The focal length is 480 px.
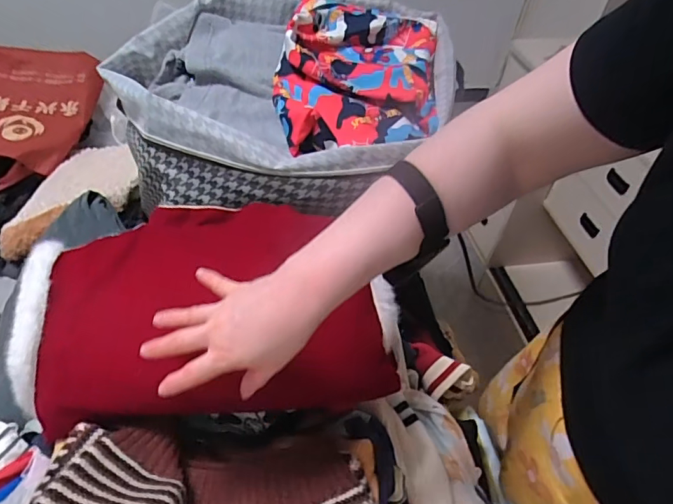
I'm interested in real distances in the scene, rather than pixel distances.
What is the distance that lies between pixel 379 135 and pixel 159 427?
1.588 feet

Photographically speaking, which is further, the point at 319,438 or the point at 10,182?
the point at 10,182

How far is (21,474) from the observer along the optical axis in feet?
1.78

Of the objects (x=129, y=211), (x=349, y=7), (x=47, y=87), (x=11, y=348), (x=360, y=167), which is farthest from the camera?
(x=47, y=87)

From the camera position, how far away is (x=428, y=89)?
76.5 cm

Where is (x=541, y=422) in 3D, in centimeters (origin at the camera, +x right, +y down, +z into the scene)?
(22.6, 18.8, 54.0)

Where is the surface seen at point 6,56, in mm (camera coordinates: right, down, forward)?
(-827, -489, 1187)

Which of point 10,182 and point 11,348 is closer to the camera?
point 11,348

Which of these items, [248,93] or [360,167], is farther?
[248,93]

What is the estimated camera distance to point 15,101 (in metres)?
1.19

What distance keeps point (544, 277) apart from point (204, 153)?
4.982 ft

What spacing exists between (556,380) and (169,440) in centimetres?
42.1

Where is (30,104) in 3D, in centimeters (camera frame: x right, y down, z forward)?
(-77.1, -37.2, 119.7)

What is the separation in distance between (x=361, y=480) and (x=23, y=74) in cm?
127.4

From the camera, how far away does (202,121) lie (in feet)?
2.08

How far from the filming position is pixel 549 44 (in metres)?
1.44

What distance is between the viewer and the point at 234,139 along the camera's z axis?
2.088 ft

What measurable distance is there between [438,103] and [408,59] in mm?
123

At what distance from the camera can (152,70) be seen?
32.69 inches

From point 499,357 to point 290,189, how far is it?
4.727 feet

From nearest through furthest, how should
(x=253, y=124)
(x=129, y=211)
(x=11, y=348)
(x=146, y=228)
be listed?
(x=11, y=348) → (x=146, y=228) → (x=253, y=124) → (x=129, y=211)

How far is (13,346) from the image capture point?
48.8 centimetres

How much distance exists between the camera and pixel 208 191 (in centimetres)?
68.1
